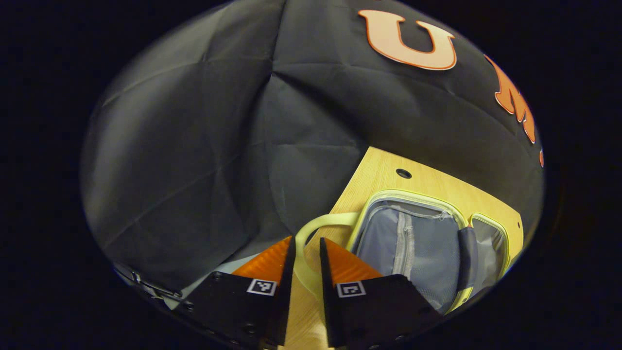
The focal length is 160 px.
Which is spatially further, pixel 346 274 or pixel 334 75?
pixel 334 75

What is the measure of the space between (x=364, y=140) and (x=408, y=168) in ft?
0.74

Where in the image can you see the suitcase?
(418,243)

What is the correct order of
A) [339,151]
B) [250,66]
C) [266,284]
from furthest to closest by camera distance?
[339,151] → [250,66] → [266,284]

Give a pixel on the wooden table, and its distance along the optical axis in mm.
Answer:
(384, 170), 381 mm

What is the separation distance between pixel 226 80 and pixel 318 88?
0.33 m

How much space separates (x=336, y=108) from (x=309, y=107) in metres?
0.10

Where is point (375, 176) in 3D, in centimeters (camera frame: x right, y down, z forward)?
(15.7, -0.3, 35.1)

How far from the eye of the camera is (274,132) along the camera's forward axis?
22.53 inches

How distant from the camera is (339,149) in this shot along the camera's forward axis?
0.60 meters

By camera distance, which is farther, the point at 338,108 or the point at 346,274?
the point at 338,108

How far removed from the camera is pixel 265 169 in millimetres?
653

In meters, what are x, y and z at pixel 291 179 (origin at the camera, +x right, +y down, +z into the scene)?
(-0.083, 0.009, 0.669)

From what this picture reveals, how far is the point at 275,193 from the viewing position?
0.72m

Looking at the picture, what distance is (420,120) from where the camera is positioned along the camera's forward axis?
38.9 cm

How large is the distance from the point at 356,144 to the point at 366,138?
0.172ft

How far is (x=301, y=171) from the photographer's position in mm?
645

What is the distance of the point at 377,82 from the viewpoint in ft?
1.21

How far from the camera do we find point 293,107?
20.58 inches
